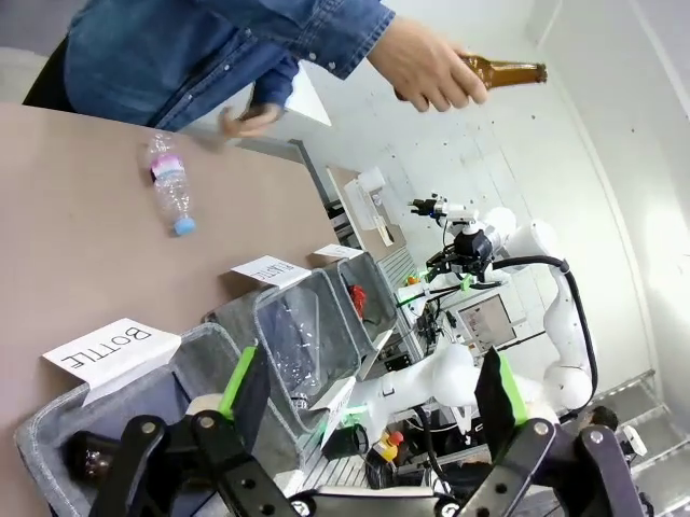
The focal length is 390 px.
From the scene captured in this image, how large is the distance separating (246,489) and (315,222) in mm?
1051

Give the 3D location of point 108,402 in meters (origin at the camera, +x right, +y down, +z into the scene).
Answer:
(-0.260, 0.152, 0.356)

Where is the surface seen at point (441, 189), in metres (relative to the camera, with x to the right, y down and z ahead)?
(0.889, -0.694, 3.489)

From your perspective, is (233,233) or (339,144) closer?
(233,233)

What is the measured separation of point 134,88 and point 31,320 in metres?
0.417

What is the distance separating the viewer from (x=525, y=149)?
3.156 m

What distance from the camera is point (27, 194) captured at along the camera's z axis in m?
0.350

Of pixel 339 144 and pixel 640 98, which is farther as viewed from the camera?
pixel 339 144

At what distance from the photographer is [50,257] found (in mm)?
360

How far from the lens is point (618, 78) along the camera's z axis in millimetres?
1901

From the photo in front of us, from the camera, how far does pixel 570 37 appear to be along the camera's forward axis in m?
2.237

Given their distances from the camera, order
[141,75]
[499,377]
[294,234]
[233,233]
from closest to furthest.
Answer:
[499,377] < [141,75] < [233,233] < [294,234]

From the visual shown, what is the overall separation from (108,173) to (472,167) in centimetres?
332.6

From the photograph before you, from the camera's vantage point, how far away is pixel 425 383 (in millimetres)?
983

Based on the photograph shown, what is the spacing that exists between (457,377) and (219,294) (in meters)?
0.608

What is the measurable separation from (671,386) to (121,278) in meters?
3.934

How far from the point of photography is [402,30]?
14.41 inches

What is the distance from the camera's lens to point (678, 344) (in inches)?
88.18

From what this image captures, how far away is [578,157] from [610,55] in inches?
49.17

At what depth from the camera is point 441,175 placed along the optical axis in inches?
136.54

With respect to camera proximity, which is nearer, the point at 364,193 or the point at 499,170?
the point at 364,193

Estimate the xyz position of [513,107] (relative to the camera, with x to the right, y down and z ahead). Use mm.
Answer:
(1537, -1432, 3140)

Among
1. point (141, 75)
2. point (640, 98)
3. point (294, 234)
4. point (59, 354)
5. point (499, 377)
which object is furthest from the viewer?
point (640, 98)
